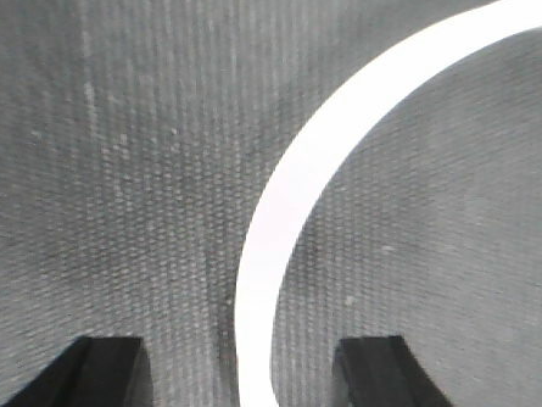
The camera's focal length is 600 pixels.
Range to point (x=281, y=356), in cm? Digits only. 15.1
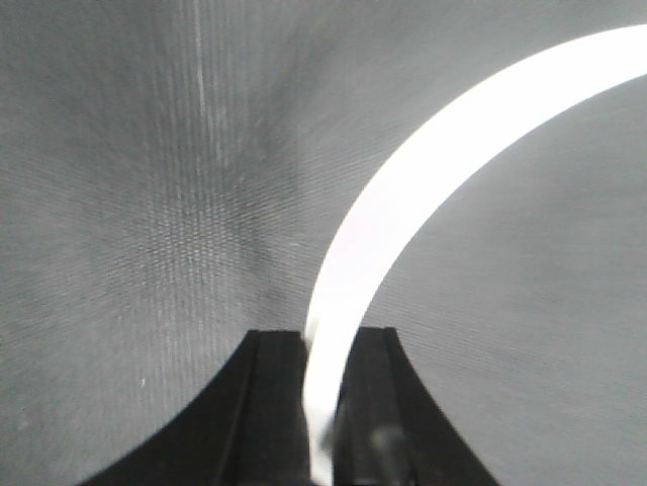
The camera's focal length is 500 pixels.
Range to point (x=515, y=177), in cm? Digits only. 19.1
